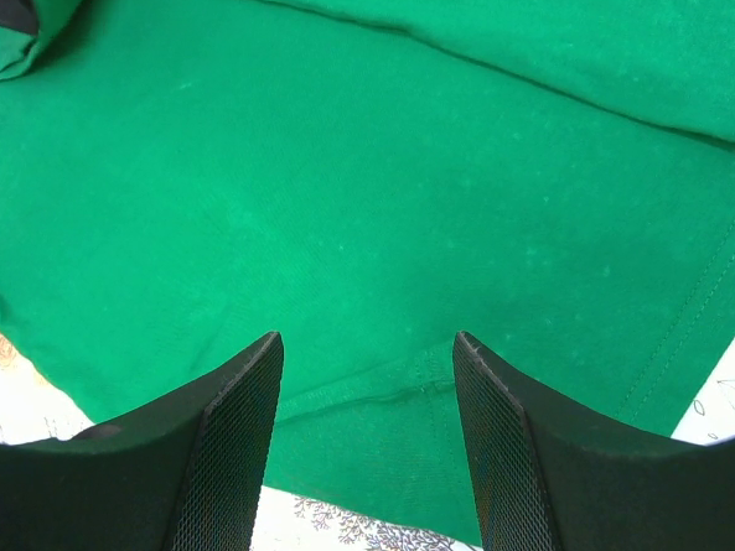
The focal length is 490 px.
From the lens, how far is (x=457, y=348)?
0.143 metres

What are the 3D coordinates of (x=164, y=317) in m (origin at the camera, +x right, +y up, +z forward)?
(-0.117, -0.024, 0.281)

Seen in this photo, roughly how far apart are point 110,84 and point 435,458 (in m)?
0.306

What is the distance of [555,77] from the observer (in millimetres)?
212

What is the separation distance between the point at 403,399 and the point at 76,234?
0.241 metres

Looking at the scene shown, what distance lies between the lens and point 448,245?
22.6 centimetres

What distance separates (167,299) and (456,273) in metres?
0.168

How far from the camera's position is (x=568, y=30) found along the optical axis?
0.695ft

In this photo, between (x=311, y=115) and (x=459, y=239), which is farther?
(x=311, y=115)

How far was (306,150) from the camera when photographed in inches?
10.20

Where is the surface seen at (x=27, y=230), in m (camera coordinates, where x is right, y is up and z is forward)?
(-0.234, 0.031, 0.334)

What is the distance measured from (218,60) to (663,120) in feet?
0.777

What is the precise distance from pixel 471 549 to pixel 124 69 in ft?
1.122

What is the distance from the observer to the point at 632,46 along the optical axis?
7.93 inches

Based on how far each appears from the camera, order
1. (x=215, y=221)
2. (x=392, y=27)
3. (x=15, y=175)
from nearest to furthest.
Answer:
(x=392, y=27) → (x=215, y=221) → (x=15, y=175)

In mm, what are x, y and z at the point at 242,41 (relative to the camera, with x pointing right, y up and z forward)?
(-73, 136, 283)

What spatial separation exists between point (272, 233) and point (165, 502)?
0.203 meters

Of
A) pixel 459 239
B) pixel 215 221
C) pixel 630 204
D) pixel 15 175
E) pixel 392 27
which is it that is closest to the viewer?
pixel 630 204

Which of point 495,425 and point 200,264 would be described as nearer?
point 495,425

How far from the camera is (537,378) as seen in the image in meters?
0.205

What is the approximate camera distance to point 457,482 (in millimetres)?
210

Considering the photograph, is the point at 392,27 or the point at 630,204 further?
the point at 392,27

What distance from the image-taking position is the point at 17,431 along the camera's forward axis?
0.320 m
